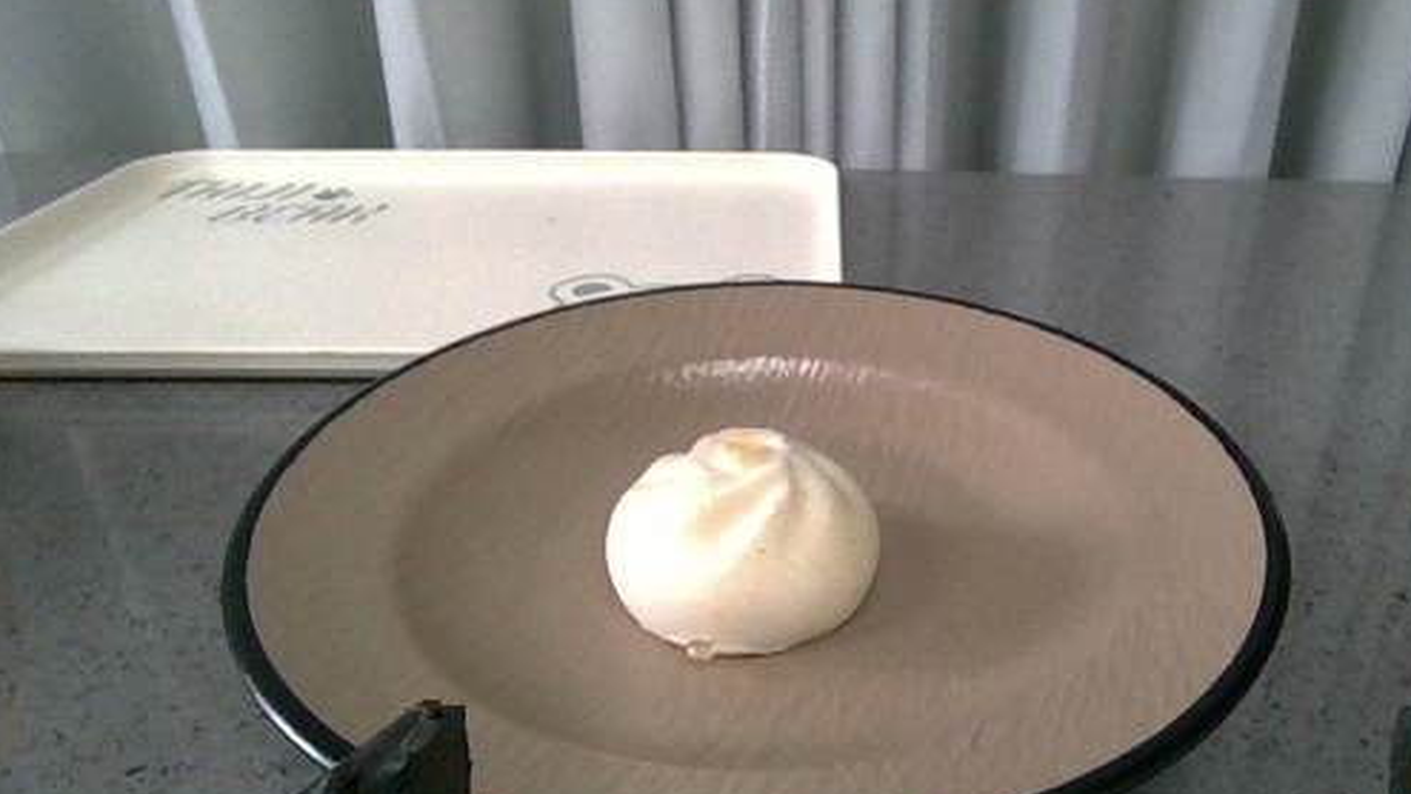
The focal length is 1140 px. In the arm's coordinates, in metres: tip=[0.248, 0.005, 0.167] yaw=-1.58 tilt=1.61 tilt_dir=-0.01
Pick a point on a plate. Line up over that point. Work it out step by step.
Plate: at (1075, 609)
Spot straight below the gripper: below the image
Offset right in the image ≈ 0.045 m
Offset up in the image ≈ 0.125 m
Image right, in the arm's axes = (cos(yaw), sin(yaw)) = (cos(-1.58), sin(-1.58)) = (-0.009, -1.000)
Image up, in the arm's axes = (-sin(yaw), cos(yaw)) = (1.000, -0.009)
Move = offset right × image right + offset up × image up = 0.045 × (-0.009, -1.000) + 0.125 × (1.000, -0.009) = (0.125, -0.046) m
Target = tip + move = (0.248, 0.005) + (0.125, -0.046) = (0.373, -0.041) m
Distance to move = √(0.125² + (-0.046)²) = 0.133 m
Lined up before the move (within 0.02 m)? 0.133 ≥ 0.02, so no
